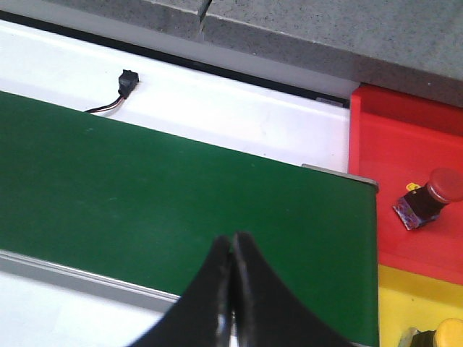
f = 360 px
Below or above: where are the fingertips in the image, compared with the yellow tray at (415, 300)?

above

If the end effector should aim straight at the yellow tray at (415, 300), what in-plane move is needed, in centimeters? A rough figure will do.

18 right, 18 down

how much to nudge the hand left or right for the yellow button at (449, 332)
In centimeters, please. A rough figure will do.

16 right

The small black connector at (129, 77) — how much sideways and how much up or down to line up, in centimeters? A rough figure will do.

14 left, 1 up

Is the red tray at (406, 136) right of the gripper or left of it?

right

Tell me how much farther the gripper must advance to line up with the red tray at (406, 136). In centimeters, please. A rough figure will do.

37

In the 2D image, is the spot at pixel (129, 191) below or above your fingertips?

above

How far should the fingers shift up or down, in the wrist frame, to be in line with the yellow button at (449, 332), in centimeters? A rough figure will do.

14 down

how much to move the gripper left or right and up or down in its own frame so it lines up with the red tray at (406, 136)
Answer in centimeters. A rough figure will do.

23 right, 6 down

